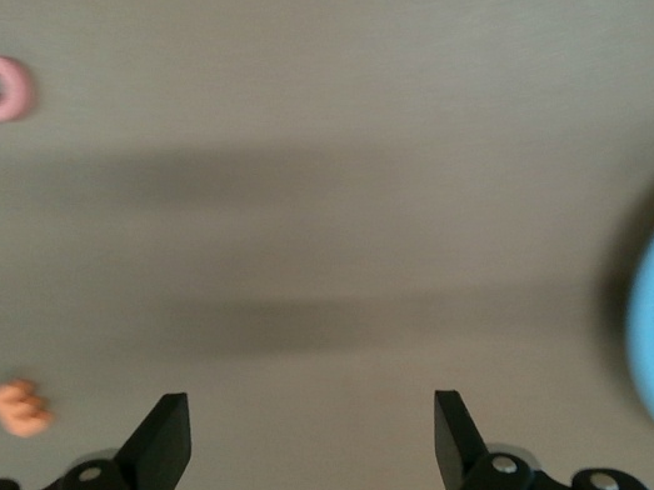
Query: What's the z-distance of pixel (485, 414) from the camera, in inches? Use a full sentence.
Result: Pixel (485, 414) is at a depth of 11.3 in.
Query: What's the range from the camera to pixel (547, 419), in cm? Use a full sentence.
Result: The camera is separated from pixel (547, 419) by 28.6 cm.
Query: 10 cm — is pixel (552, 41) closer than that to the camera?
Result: No
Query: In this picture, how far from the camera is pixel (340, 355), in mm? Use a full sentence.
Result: In camera coordinates, pixel (340, 355) has a depth of 281 mm.
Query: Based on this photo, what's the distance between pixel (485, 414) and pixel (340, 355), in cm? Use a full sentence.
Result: The straight-line distance between pixel (485, 414) and pixel (340, 355) is 9.4 cm.
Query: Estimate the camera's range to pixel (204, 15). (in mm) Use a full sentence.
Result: Measured from the camera, pixel (204, 15) is 236 mm away.
